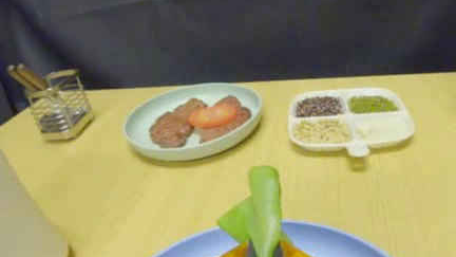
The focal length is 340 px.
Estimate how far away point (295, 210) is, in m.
0.297
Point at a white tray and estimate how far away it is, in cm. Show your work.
Location: (384, 128)
Edges: (287, 122), (413, 122)
Size in pixels = 413 - 287 = 126 px
Real size: about 16.6 cm
Distance from the camera = focal length * real size / size in pixels = 340 * 16.6 / 126 = 44.8 cm
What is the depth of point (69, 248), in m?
0.242
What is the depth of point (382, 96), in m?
0.503
